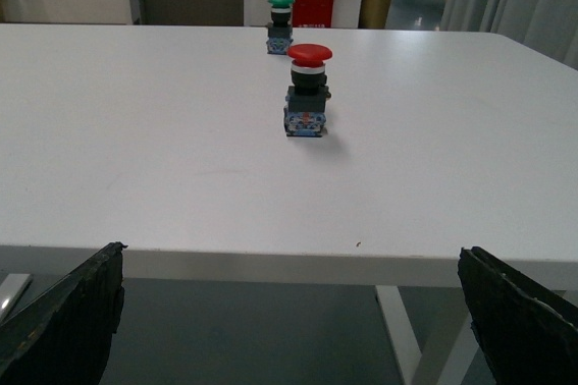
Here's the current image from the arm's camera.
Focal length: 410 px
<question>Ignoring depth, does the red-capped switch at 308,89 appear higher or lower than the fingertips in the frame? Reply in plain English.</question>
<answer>The red-capped switch at 308,89 is higher in the frame.</answer>
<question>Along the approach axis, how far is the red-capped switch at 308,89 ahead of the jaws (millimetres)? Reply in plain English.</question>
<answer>Close to 259 mm.</answer>
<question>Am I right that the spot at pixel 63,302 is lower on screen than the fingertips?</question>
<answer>Yes.</answer>
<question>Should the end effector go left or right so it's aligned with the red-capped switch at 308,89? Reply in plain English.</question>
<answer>Right, as far as I can tell.</answer>
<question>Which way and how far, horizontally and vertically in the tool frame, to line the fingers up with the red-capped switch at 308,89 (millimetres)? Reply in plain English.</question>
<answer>Move 39 mm right and 47 mm down.</answer>
